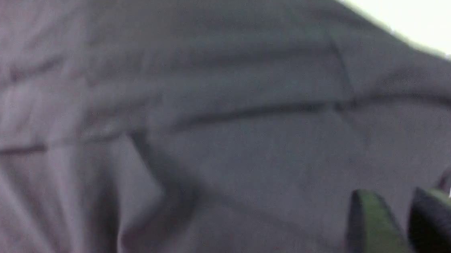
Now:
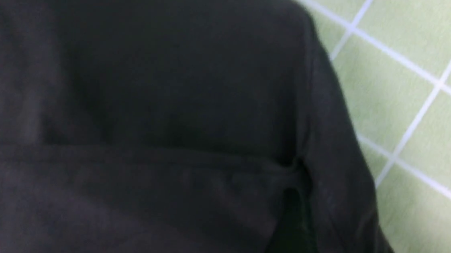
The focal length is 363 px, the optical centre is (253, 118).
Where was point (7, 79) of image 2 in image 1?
out of view
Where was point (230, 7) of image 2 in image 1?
out of view
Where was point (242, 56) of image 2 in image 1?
out of view
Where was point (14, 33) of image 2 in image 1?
out of view
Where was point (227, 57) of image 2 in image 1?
out of view
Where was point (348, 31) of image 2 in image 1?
out of view
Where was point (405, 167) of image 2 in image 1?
out of view
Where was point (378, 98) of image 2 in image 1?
out of view
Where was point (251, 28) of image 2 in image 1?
out of view
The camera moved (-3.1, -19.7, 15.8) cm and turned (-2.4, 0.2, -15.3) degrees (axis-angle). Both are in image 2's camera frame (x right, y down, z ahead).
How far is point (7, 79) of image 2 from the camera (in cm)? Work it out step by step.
Match in image 1: out of view, so can't triangulate
Estimated depth ~ 18.2 cm
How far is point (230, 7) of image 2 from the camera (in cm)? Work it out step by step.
Match in image 1: out of view, so can't triangulate
Estimated depth ~ 18.6 cm
